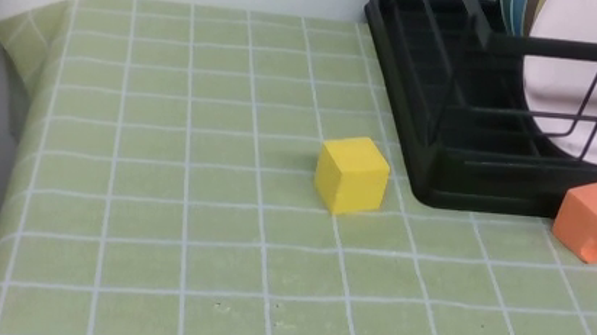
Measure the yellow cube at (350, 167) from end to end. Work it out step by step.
Real size ≈ 4.9 cm
Edges: (348, 140), (355, 210)
Apparent size = √((355 - 348)² + (210 - 140)²) = 70 px
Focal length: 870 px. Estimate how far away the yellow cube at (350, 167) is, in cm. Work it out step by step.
Distance from the camera = focal length × real size / apparent size = 870 × 4.9 / 70 = 60.9 cm
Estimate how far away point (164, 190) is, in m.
0.597
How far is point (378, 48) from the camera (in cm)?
78.3
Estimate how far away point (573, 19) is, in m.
0.628
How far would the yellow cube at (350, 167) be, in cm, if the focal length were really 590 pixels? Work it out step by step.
Distance from the camera = focal length × real size / apparent size = 590 × 4.9 / 70 = 41.3 cm
